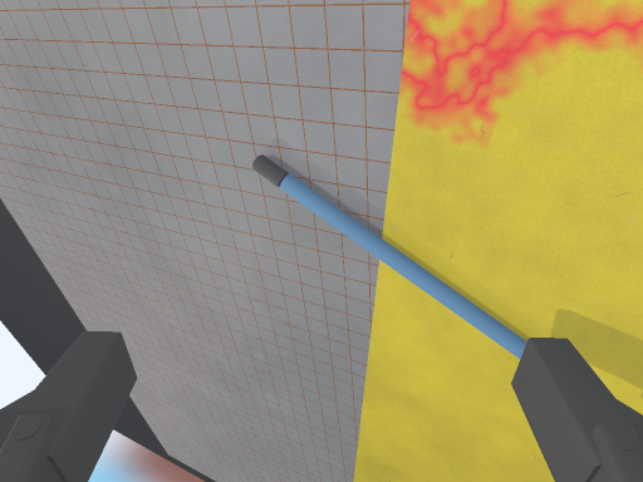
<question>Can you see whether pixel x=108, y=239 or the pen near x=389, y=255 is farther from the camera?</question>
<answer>Of pixel x=108, y=239 and the pen near x=389, y=255, the camera is farther from pixel x=108, y=239.</answer>
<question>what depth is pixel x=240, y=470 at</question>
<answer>The image puts pixel x=240, y=470 at a depth of 456 mm.</answer>
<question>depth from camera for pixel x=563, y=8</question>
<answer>From where the picture was taken, pixel x=563, y=8 is about 101 mm away.</answer>
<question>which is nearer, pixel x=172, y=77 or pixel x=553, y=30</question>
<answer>Out of pixel x=172, y=77 and pixel x=553, y=30, closest to the camera is pixel x=553, y=30.</answer>
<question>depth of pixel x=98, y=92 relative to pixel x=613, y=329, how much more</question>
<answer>Measured from the camera, pixel x=98, y=92 sits behind pixel x=613, y=329 by 50 mm.</answer>
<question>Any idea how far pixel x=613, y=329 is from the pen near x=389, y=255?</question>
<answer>The Euclidean distance from pixel x=613, y=329 to the pen near x=389, y=255 measures 81 mm.</answer>
